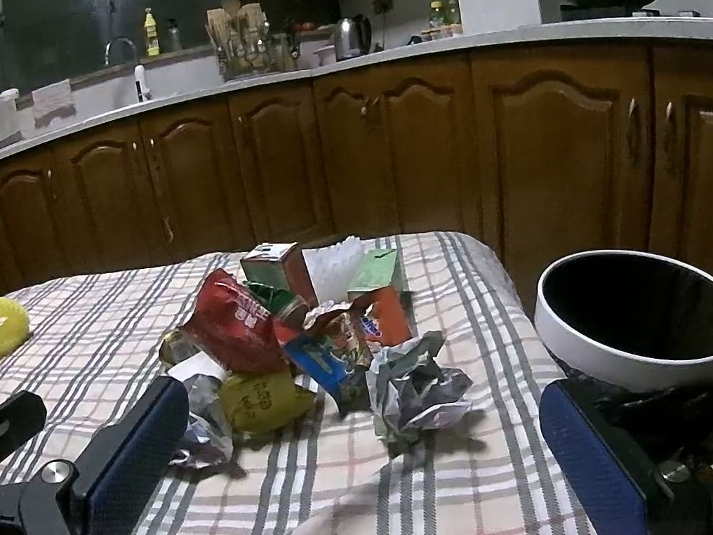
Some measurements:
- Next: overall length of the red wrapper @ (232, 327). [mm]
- approximately 72 mm
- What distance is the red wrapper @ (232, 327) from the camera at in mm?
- approximately 270 mm
